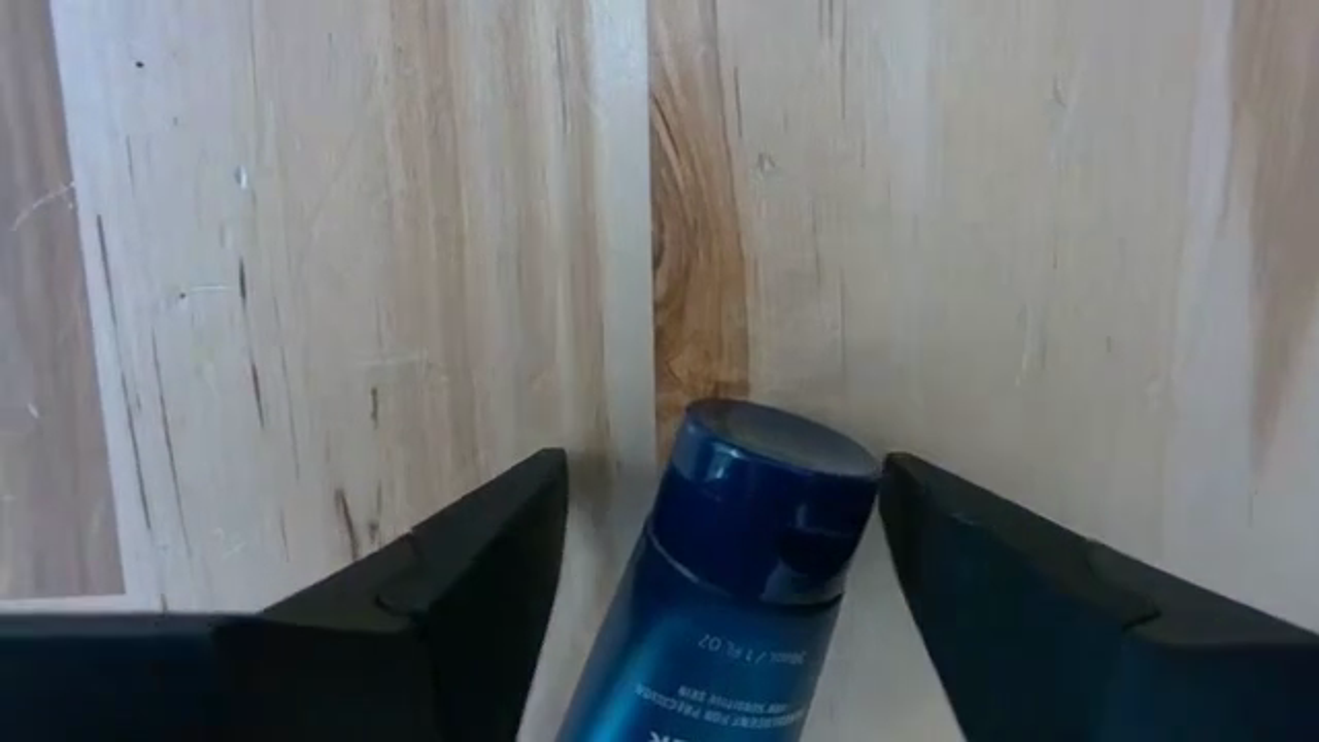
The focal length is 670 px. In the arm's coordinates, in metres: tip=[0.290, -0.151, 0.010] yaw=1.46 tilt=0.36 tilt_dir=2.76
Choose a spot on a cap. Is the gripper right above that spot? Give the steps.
Cap: pixel (771, 481)
Spot straight below the gripper: (725, 494)
Error right in the picture ≈ 0.001 m
Error up in the picture ≈ 0.005 m
Picture right, in the arm's axes = (cos(yaw), sin(yaw)) = (cos(1.46), sin(1.46)) = (0.111, 0.994)
Picture up, in the arm's axes = (-sin(yaw), cos(yaw)) = (-0.994, 0.111)
Move = error right × picture right + error up × picture up = 0.001 × (0.111, 0.994) + 0.005 × (-0.994, 0.111) = (-0.005, 0.002) m
New position = tip + move = (0.290, -0.151) + (-0.005, 0.002) = (0.285, -0.149) m
Distance to move = √((-0.005)² + 0.002²) = 0.005 m
Lined up (within 0.02 m)? 0.005 < 0.02, so yes
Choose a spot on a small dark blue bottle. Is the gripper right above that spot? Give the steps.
Small dark blue bottle: pixel (712, 642)
Spot straight below the gripper: (725, 494)
Error right in the picture ≈ -0.005 m
Error up in the picture ≈ -0.018 m
Picture right, in the arm's axes = (cos(yaw), sin(yaw)) = (cos(1.46), sin(1.46)) = (0.111, 0.994)
Picture up, in the arm's axes = (-sin(yaw), cos(yaw)) = (-0.994, 0.111)
Move = error right × picture right + error up × picture up = -0.005 × (0.111, 0.994) + (-0.018) × (-0.994, 0.111) = (0.017, -0.007) m
New position = tip + move = (0.290, -0.151) + (0.017, -0.007) = (0.307, -0.158) m
Distance to move = √(0.017² + (-0.007)²) = 0.018 m
Lined up (within 0.02 m)? 0.018 < 0.02, so yes
